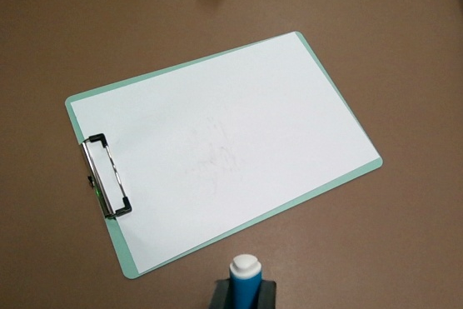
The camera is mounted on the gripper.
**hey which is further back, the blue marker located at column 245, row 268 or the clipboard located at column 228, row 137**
the clipboard

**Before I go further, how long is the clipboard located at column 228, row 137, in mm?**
310 millimetres

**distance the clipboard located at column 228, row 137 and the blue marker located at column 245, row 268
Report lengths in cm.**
24.3 centimetres

